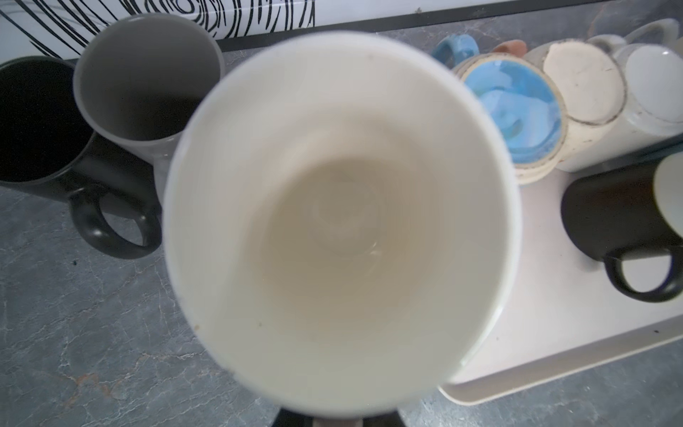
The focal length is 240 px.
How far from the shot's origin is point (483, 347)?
8.95 inches

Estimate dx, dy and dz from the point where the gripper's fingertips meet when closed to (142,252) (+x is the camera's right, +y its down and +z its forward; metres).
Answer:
(-0.149, -0.026, 0.088)

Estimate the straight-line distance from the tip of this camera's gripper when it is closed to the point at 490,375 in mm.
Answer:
210

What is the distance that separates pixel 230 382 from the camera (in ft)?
0.689

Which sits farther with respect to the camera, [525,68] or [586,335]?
[586,335]

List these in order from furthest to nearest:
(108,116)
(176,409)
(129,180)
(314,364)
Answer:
1. (176,409)
2. (129,180)
3. (108,116)
4. (314,364)

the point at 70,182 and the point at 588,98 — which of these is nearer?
the point at 70,182

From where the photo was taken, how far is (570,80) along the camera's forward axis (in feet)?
0.587

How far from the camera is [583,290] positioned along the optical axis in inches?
9.62

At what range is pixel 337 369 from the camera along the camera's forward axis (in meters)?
0.070

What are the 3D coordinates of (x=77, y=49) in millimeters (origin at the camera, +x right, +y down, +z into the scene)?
(-299, -180, 273)

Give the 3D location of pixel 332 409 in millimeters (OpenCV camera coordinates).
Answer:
(-2, 45, 60)

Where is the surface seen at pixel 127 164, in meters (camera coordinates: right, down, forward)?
(-0.149, -0.035, 0.168)

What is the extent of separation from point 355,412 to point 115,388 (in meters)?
0.259

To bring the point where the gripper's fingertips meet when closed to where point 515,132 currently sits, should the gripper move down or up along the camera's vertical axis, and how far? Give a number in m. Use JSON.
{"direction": "up", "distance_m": 0.097}

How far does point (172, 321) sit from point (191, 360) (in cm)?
3.7

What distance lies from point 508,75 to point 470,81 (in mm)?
26

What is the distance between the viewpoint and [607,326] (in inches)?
9.40

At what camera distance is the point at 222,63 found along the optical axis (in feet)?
0.457

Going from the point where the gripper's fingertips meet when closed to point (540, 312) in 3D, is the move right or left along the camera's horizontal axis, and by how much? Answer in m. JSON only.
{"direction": "right", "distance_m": 0.201}

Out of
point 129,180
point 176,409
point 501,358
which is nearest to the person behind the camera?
point 129,180

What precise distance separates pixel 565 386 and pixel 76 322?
45.4cm

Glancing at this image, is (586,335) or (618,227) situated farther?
(586,335)

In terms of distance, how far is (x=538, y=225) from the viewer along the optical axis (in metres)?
0.255

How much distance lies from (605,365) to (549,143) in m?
0.243

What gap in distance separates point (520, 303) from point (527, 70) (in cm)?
19.8

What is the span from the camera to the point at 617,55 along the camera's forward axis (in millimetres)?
210
